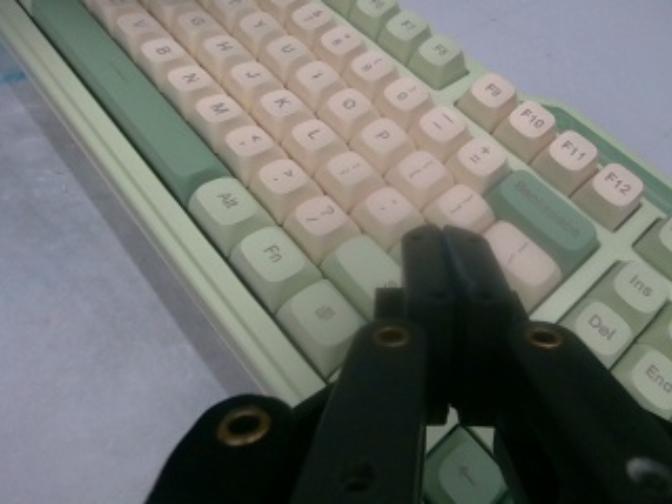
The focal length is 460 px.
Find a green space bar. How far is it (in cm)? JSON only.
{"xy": [185, 162], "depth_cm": 14.2}
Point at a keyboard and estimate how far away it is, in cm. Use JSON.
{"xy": [297, 129], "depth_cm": 15.5}
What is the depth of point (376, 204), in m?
0.142
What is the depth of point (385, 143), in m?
0.156
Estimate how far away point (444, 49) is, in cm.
18.0
